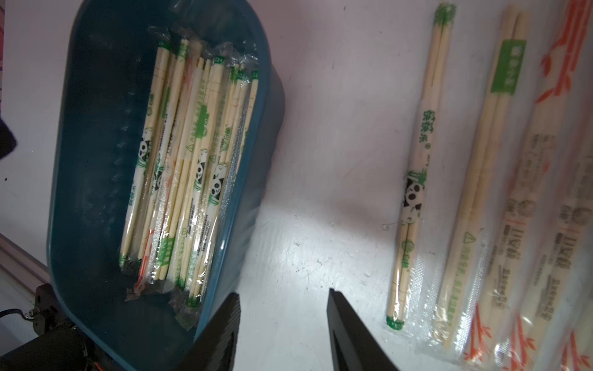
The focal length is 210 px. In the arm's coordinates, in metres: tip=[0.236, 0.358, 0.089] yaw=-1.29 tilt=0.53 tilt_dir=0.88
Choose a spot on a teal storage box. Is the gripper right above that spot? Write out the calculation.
Teal storage box: at (134, 329)
Going straight down, the gripper lands at: (319, 251)
Gap right in the picture ≈ -0.143 m
Gap up in the picture ≈ -0.062 m
Picture right, in the arm's axes = (cos(yaw), sin(yaw)) = (cos(-1.29), sin(-1.29)) = (0.277, -0.961)
Picture up, in the arm's axes = (-sin(yaw), cos(yaw)) = (0.961, 0.277)
Move = gap right × picture right + gap up × picture up = -0.143 × (0.277, -0.961) + (-0.062) × (0.961, 0.277) = (-0.099, 0.120) m
Target = tip + move = (0.236, 0.358) + (-0.099, 0.120) = (0.137, 0.478) m
Distance to move = √((-0.099)² + 0.120²) = 0.156 m
Lined up (within 0.02 m)? 0.156 ≥ 0.02, so no
